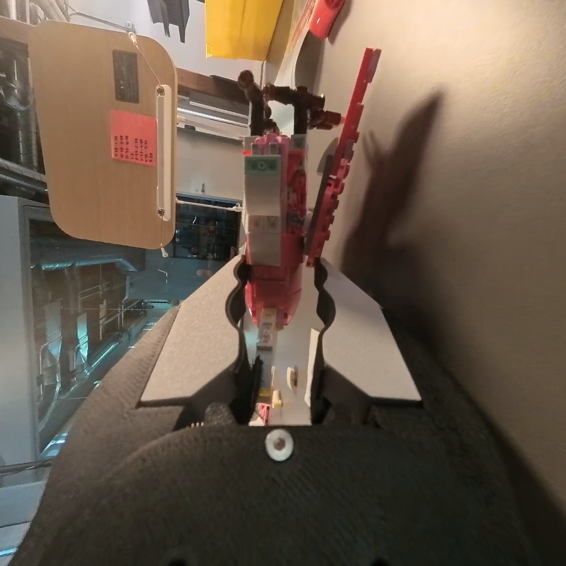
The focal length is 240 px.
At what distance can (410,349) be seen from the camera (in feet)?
0.253

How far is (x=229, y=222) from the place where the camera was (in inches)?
188.36

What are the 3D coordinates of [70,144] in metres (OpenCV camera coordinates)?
(-0.381, -0.249, 0.425)

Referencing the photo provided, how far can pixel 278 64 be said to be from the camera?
12.98 inches

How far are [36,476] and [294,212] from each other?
415.1 centimetres

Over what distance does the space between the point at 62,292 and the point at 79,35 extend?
14.459 feet

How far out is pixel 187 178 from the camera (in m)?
3.784

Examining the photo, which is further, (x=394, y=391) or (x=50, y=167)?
(x=50, y=167)

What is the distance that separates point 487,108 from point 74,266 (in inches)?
203.33

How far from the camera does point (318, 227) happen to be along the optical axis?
11.4 centimetres

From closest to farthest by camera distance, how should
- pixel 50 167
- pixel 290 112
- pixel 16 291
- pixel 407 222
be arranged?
pixel 407 222
pixel 290 112
pixel 50 167
pixel 16 291

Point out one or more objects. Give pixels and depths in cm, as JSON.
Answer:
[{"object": "wooden board", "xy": [103, 137], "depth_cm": 42.1}, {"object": "red wing", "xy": [346, 171], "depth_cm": 11.0}, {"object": "brick-built model", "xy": [275, 214], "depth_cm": 10.7}, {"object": "yellow box", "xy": [242, 27], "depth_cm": 35.8}, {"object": "beige table", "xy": [459, 275], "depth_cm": 7.8}]

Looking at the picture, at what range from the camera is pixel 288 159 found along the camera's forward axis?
111mm

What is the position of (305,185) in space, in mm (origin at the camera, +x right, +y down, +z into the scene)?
(11, -49, 119)

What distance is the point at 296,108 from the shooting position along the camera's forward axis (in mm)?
118

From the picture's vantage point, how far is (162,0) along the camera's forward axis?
170.4cm

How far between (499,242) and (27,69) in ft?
12.689

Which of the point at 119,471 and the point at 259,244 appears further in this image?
the point at 259,244
